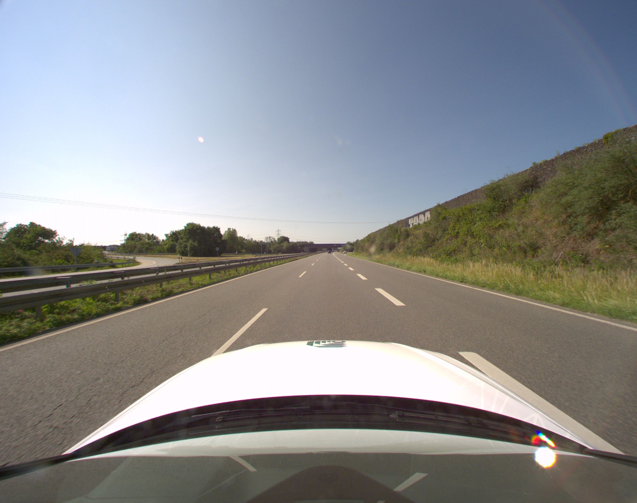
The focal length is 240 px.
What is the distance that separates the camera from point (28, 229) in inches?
2693

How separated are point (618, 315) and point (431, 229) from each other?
24243 mm

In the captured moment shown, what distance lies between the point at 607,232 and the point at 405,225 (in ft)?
117

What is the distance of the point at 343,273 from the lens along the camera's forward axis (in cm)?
1616

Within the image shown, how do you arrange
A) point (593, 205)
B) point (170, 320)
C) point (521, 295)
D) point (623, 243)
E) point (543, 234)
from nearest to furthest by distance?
1. point (170, 320)
2. point (521, 295)
3. point (623, 243)
4. point (593, 205)
5. point (543, 234)

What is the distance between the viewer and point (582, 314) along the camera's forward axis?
5.42 meters

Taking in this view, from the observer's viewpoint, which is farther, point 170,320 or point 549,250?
point 549,250

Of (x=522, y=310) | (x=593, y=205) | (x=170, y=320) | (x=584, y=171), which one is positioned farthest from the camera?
(x=584, y=171)

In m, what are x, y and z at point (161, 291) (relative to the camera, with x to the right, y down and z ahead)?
(-6.08, 1.53, 8.97)

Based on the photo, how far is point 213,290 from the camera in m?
9.62

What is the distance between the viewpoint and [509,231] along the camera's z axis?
15.3m

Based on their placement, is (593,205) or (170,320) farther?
(593,205)

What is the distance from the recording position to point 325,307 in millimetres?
6369

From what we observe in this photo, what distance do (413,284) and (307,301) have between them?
5.39 m

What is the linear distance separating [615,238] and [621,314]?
498cm

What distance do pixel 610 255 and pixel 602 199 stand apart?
108 inches

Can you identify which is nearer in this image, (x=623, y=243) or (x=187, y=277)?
(x=623, y=243)

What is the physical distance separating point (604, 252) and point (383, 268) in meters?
12.3

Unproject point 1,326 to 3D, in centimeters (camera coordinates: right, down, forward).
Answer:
(-663, 156, 491)

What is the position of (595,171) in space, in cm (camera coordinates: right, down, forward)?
(1076, -307, 941)

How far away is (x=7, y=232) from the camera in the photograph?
38423 millimetres

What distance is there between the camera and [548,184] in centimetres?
1238

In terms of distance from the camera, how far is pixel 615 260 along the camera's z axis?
28.0 ft
